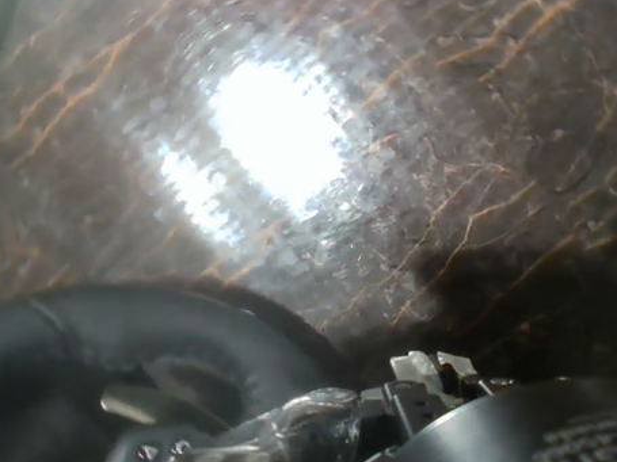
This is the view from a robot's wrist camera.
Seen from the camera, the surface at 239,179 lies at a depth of 38.8 centimeters.
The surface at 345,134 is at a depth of 38.2 centimeters.
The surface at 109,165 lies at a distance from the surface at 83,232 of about 4.5 centimeters.
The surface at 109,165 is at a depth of 39.1 centimeters.
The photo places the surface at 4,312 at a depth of 24.3 centimeters.
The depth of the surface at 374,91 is 37.9 centimeters.
